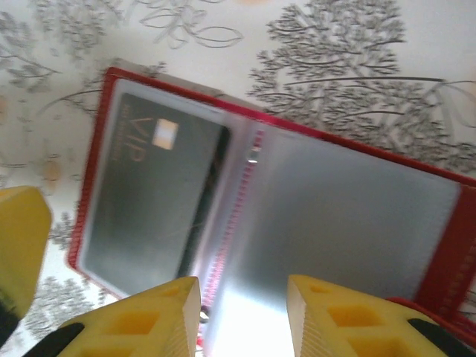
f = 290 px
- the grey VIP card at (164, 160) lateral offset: Left: 35 millimetres
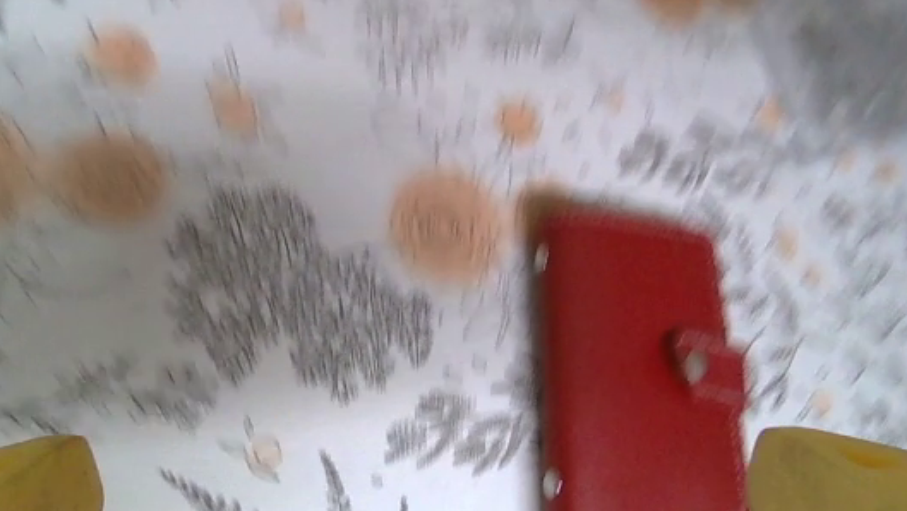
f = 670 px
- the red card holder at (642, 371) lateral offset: Right: 73 millimetres
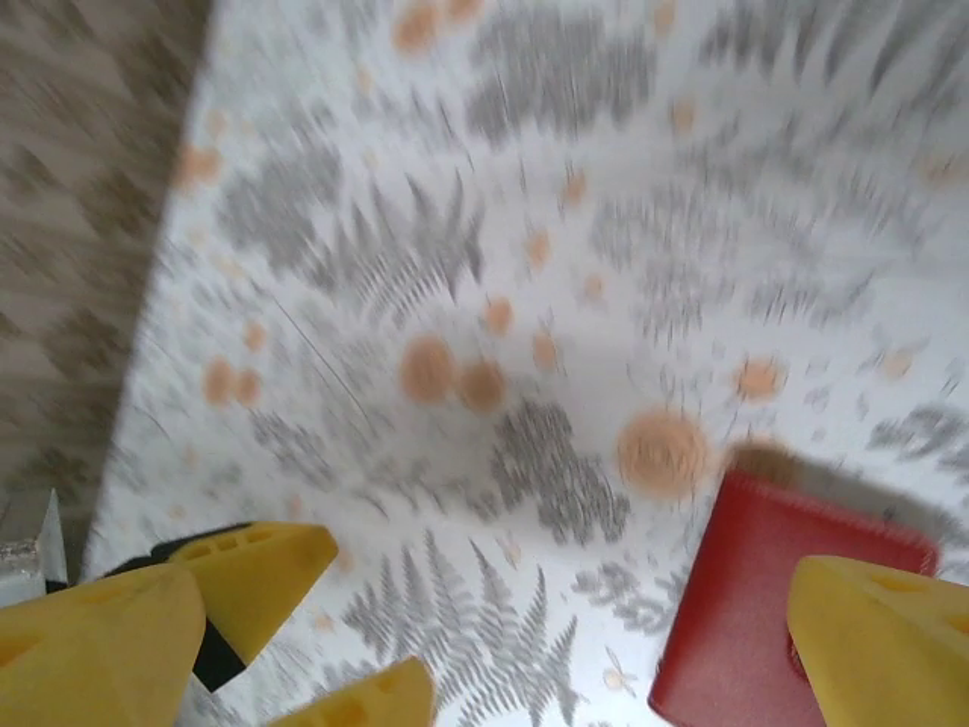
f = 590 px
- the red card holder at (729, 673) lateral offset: Right: 92 millimetres
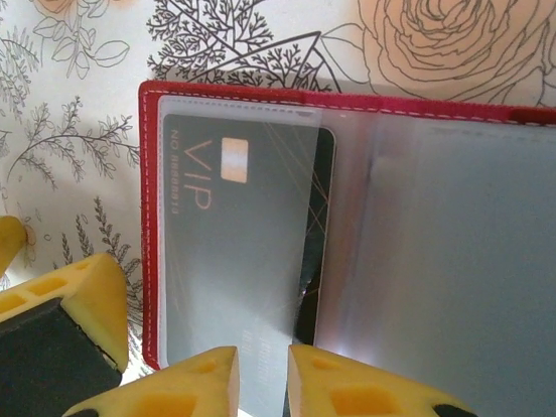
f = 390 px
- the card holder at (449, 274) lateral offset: Right: 38 millimetres
